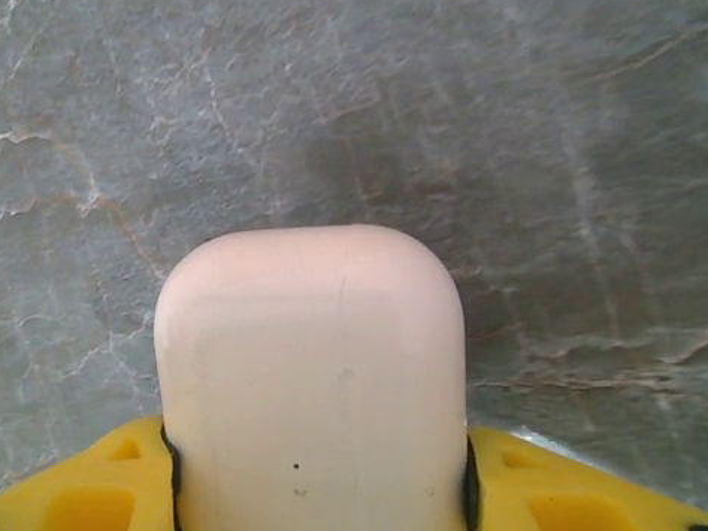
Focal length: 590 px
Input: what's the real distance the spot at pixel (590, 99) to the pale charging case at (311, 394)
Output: Approximately 58 mm.
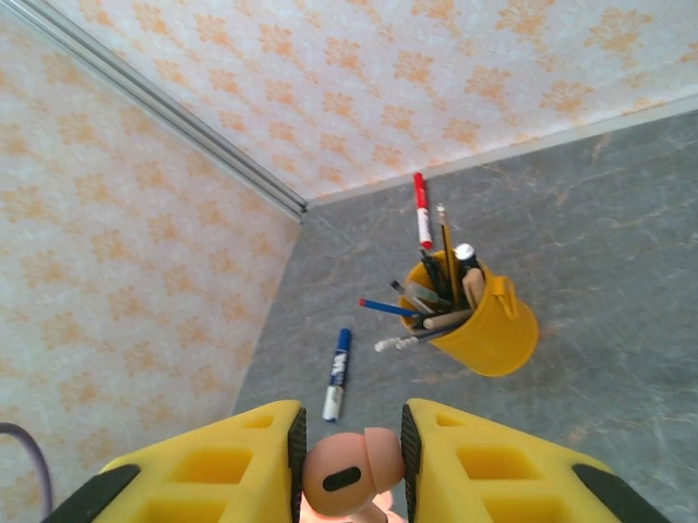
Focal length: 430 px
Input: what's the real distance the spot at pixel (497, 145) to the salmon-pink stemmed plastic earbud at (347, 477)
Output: Approximately 613 mm.
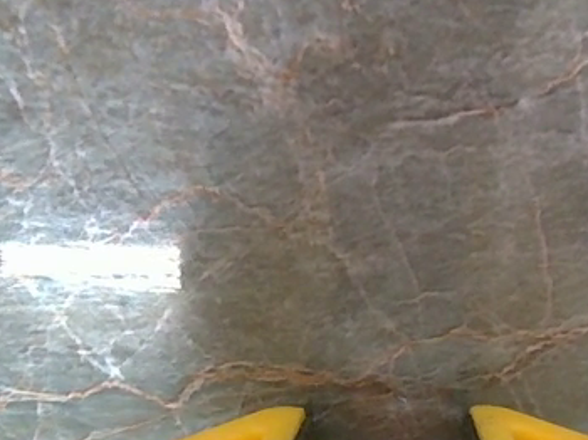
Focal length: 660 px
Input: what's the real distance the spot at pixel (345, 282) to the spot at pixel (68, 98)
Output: Approximately 39 mm.
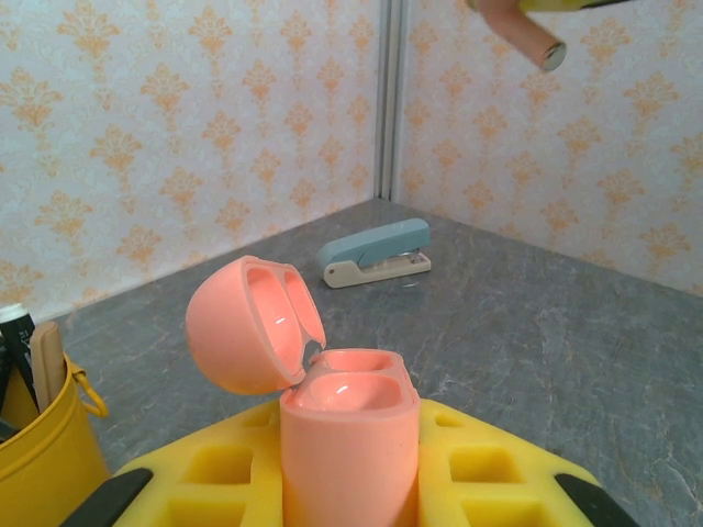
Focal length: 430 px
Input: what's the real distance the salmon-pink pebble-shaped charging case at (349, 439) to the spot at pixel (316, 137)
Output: Approximately 717 mm.
